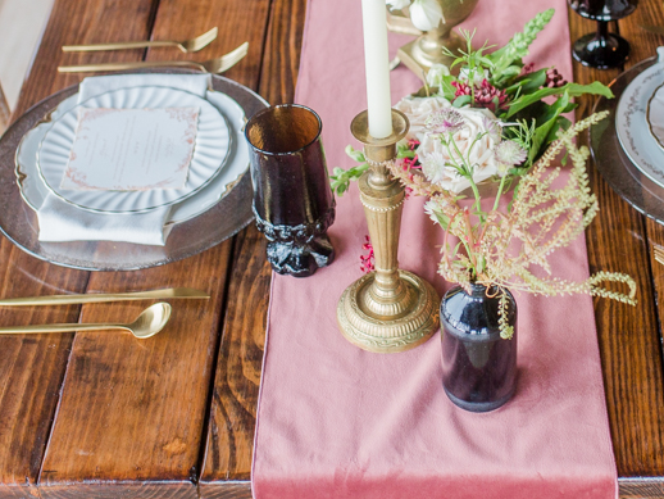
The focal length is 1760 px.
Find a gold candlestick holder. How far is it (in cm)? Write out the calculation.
Position in the image: (386, 287)
Edge pixels: (364, 112), (389, 352)
Apparent size = √((389 − 364)² + (352 − 112)²) = 241 px
Actual size ≈ 24.5 cm
Depth = focal length × actual size / apparent size = 1760 × 24.5 / 241 = 178.9 cm
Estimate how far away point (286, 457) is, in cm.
170.6
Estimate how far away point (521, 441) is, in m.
1.71
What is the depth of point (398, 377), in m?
1.77
